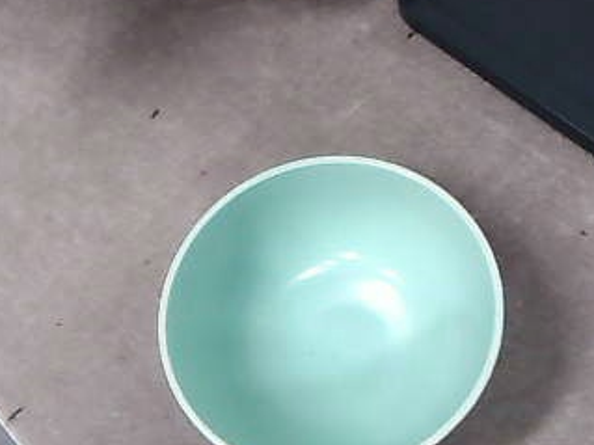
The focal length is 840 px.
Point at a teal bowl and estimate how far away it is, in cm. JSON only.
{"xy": [330, 302], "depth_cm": 34.8}
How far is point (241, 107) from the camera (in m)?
0.39
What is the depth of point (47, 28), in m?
0.44
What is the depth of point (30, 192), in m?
0.41
